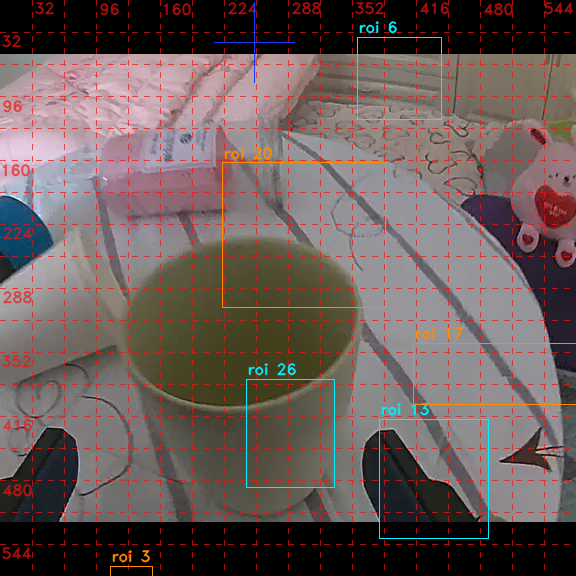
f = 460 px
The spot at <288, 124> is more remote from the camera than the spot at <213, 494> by 116 centimetres.
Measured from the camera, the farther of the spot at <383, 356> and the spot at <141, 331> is the spot at <383, 356>.
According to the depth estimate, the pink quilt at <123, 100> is 98 centimetres from the camera.
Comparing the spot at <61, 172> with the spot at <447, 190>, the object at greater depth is the spot at <447, 190>.
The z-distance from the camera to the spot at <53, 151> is 84 centimetres.
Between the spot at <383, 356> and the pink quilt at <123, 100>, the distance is 99 centimetres.
